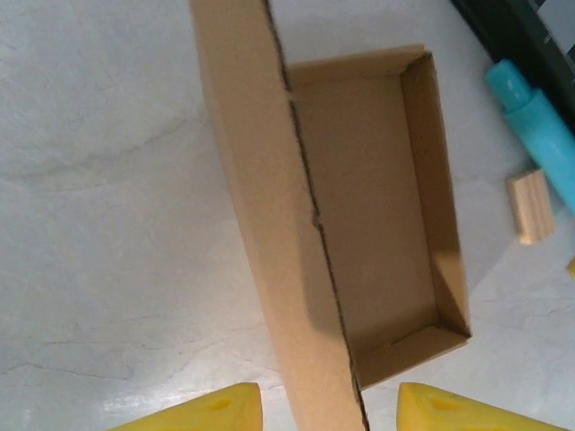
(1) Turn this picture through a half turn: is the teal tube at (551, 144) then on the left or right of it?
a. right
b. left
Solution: b. left
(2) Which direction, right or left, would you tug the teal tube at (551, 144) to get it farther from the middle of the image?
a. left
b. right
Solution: b. right
